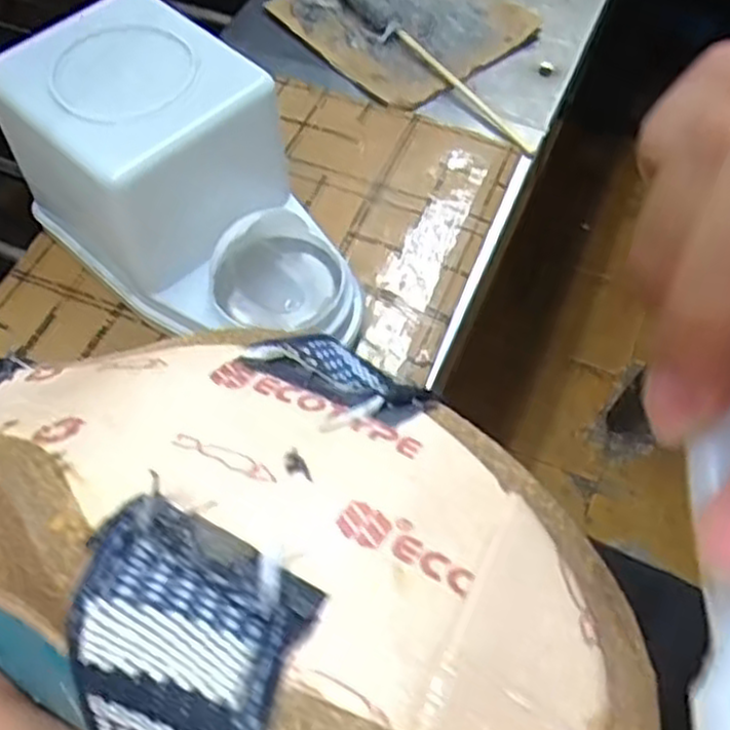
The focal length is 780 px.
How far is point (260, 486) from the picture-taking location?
136 mm

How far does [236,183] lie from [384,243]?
0.098m

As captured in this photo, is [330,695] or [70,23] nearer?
[330,695]

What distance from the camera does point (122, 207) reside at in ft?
1.099

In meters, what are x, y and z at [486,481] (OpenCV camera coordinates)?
(0.023, 0.022, 0.151)

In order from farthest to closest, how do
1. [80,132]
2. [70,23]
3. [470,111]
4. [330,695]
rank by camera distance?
1. [470,111]
2. [70,23]
3. [80,132]
4. [330,695]

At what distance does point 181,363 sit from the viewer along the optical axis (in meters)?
0.173

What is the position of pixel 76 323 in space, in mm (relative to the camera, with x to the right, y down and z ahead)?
(-150, -21, 404)

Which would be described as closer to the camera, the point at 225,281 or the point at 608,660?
the point at 608,660

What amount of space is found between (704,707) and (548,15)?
54.8 centimetres

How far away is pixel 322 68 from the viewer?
0.521 metres

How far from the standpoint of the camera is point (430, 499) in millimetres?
143

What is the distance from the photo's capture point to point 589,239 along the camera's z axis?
157.3 centimetres

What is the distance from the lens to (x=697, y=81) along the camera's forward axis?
14.4cm

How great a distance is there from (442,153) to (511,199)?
0.181ft

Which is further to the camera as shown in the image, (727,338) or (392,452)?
(392,452)

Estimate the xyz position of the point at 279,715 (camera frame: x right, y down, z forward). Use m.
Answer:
(-0.011, 0.047, 0.104)

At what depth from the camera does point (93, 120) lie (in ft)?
1.105

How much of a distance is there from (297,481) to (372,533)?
1.7cm

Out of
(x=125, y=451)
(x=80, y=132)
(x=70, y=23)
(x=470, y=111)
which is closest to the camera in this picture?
(x=125, y=451)

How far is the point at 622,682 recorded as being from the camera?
0.402 feet

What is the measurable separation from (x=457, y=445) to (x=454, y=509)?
1.8 centimetres

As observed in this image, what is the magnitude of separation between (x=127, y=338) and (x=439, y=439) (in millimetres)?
281
